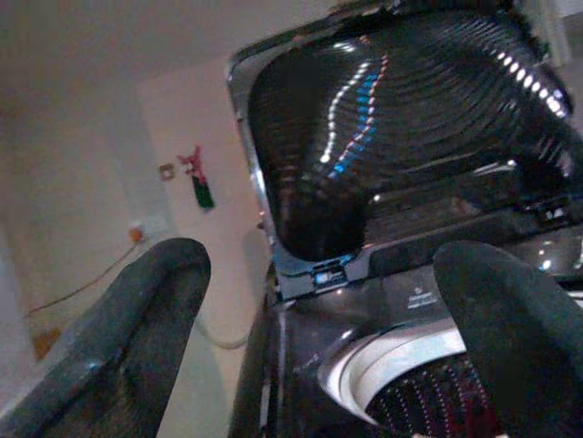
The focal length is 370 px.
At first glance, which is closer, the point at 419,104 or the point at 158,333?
the point at 158,333

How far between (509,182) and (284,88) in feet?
1.201

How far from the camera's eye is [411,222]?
1.844 feet

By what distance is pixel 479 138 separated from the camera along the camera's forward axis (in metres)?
0.522

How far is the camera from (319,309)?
552 millimetres

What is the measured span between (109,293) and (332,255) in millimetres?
498

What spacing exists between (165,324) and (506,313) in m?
0.069

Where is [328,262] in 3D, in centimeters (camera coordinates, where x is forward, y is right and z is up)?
(56.1, 5.3, -6.1)

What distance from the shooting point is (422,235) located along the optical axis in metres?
0.565

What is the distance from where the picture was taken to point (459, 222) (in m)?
0.567

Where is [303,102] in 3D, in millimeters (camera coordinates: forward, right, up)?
(557, 16, 180)

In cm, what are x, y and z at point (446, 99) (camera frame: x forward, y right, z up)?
(53.1, 22.2, 17.6)

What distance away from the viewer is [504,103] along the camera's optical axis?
1.699 ft

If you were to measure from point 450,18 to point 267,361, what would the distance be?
0.567 meters

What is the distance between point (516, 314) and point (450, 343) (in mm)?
638

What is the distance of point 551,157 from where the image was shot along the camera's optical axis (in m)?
0.532

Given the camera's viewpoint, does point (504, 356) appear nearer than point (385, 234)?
Yes

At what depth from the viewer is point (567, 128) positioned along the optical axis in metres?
0.518

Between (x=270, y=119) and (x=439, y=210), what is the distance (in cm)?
29.4

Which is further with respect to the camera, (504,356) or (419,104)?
(419,104)

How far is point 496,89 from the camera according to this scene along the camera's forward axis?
521mm
